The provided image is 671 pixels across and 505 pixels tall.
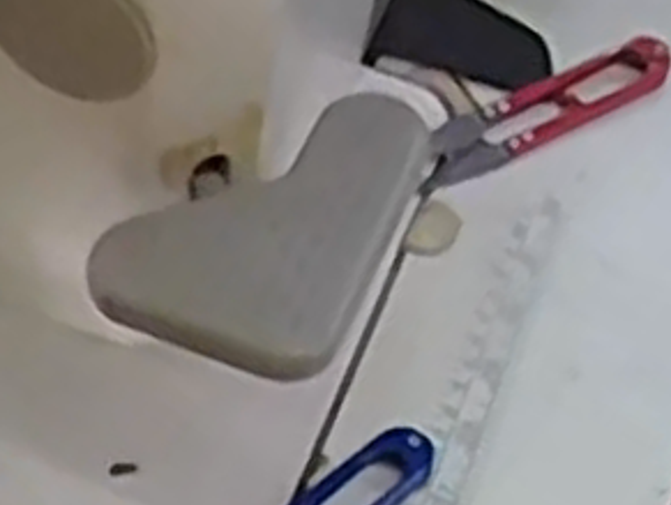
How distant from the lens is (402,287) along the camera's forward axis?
0.52 meters

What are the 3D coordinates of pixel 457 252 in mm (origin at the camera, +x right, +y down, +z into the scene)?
(42, 0, 528)

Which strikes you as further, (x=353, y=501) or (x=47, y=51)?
(x=353, y=501)

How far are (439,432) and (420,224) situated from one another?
83mm

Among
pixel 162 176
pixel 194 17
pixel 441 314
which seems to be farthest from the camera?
pixel 441 314

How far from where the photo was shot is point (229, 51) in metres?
0.41

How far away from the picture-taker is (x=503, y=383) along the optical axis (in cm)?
50.0

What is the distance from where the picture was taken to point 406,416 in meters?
0.49

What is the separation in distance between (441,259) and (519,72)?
4.14 inches

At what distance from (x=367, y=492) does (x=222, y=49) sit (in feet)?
0.48

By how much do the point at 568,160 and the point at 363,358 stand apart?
4.46 inches

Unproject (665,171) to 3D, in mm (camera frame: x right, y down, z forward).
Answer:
(121, -30, 563)

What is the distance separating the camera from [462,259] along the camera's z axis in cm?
52.7

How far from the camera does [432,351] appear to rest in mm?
504

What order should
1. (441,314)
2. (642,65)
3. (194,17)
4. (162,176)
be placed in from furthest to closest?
(642,65)
(441,314)
(162,176)
(194,17)

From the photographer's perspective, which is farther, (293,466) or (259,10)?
(293,466)

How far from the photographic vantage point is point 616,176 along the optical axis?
0.56 metres

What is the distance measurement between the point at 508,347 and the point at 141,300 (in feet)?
0.49

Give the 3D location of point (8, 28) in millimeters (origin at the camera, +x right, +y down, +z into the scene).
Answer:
(-84, -58, 403)

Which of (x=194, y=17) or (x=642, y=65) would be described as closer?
(x=194, y=17)

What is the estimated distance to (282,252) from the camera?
1.376ft

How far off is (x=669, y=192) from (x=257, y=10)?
0.702 ft

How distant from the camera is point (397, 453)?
18.65 inches
